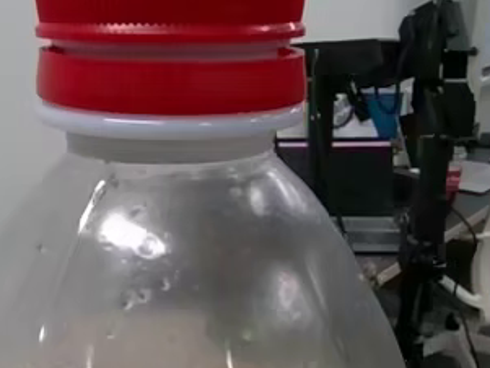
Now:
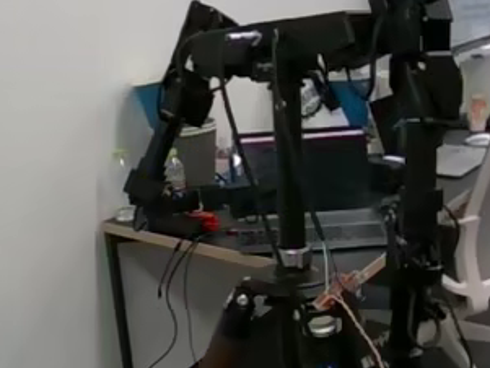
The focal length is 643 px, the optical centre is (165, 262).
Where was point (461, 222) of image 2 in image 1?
[479, 236]
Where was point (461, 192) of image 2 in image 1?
[482, 208]
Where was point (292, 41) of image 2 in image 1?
[329, 61]
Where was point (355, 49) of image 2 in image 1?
[384, 71]
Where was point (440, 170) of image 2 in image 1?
[463, 185]
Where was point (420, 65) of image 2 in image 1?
[439, 89]
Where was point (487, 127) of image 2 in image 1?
out of view
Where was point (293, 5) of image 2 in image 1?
[332, 17]
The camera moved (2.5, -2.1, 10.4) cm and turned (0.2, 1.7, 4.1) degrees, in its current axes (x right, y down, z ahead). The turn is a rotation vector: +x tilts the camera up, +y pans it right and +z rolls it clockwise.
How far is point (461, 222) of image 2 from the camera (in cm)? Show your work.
Match in image 1: (479, 236)
Lens distortion: small
Without the rotation = (479, 236) rotated by (-0.2, -1.7, -4.1) degrees = (453, 217)
Disparity in x = 453 - 461 = -8 px, too small to triangulate
Depth ≈ 182.9 cm
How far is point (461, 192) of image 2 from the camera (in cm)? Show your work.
Match in image 1: (482, 208)
Lens distortion: small
Without the rotation = (482, 208) rotated by (-0.2, -1.7, -4.1) degrees = (454, 189)
Disparity in x = 454 - 461 = -7 px, too small to triangulate
Depth ≈ 183.3 cm
